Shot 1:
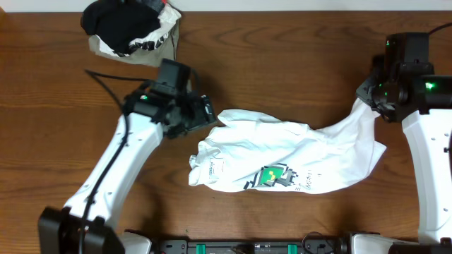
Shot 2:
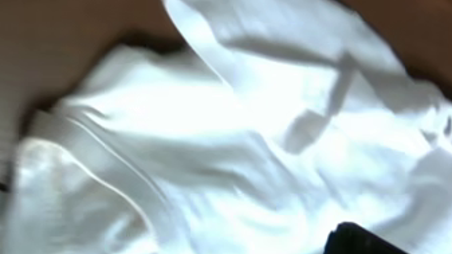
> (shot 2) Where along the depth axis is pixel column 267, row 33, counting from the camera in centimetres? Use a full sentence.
The camera's distance to pixel column 267, row 33 comes out to 25.8 cm.
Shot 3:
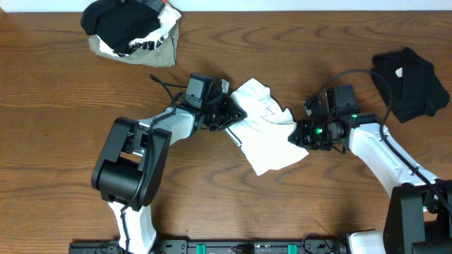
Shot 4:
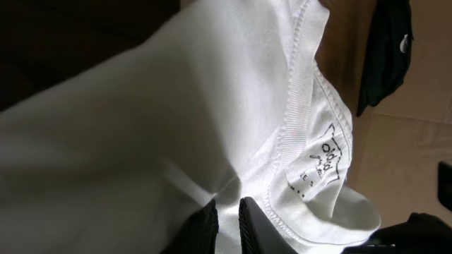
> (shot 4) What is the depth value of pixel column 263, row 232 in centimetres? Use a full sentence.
The image puts pixel column 263, row 232 at a depth of 6.4 cm.
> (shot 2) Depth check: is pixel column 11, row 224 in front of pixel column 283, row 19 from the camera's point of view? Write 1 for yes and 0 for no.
1
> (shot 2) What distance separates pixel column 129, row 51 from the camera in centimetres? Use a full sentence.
The distance from the camera to pixel column 129, row 51 is 22.4 cm.
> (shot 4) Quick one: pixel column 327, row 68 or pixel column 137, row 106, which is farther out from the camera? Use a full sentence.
From the camera's viewpoint, the farther of pixel column 137, row 106 and pixel column 327, row 68 is pixel column 327, row 68.
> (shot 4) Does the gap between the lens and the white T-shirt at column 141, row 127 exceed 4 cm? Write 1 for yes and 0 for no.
1
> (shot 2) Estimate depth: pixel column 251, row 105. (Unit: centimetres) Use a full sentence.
From the lens, pixel column 251, row 105 is about 26.7 cm away.
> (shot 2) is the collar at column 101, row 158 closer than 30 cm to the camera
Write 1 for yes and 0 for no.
1
